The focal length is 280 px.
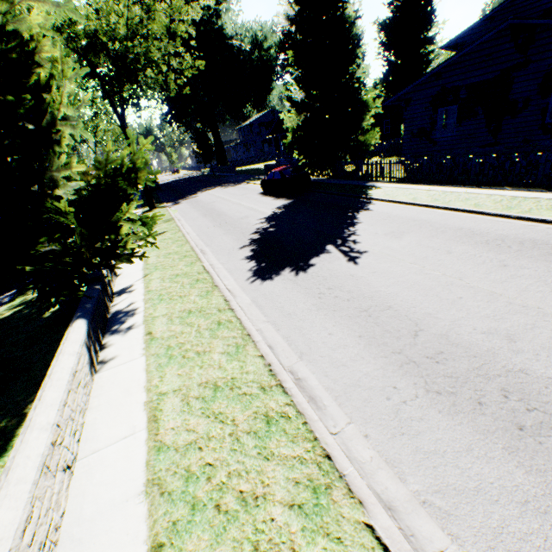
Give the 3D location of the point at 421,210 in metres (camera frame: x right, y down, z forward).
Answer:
(5.70, -2.55, 10.83)

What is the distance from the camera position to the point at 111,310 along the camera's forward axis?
7391 mm

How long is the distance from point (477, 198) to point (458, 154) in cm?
856

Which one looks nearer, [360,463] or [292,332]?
[360,463]

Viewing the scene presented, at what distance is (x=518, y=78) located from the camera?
13.9 meters

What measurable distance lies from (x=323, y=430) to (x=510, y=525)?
1.78 metres

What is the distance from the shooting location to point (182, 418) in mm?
3875

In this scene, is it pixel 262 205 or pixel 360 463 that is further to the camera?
pixel 262 205

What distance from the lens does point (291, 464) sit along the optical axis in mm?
3078

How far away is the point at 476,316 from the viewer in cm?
485

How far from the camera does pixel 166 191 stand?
38500 millimetres

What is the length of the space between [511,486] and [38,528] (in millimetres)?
4526

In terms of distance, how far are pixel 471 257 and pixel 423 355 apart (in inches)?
155

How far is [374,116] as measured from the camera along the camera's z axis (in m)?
36.2

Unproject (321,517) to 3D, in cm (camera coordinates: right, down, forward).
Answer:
(43, 228, 261)

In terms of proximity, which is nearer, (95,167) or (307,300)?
(307,300)

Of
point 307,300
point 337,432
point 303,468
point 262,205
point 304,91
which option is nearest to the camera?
point 303,468

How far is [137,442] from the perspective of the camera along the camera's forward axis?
3.67 m

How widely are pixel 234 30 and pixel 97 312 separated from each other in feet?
162

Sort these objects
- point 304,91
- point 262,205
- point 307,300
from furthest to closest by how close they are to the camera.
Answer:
1. point 304,91
2. point 262,205
3. point 307,300

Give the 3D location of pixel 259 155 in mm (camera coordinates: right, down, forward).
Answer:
(-3683, -26347, 60438)

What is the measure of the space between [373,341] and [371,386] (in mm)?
967

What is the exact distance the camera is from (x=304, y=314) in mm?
5848
